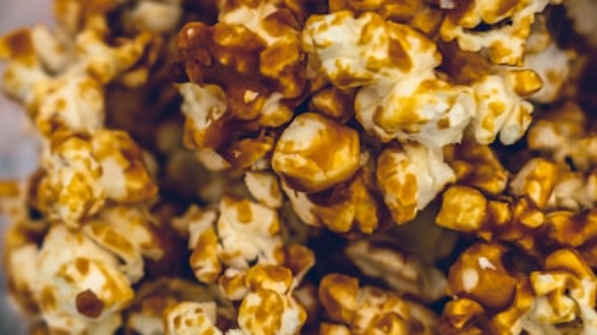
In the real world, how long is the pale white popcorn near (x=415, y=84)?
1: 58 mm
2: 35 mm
2
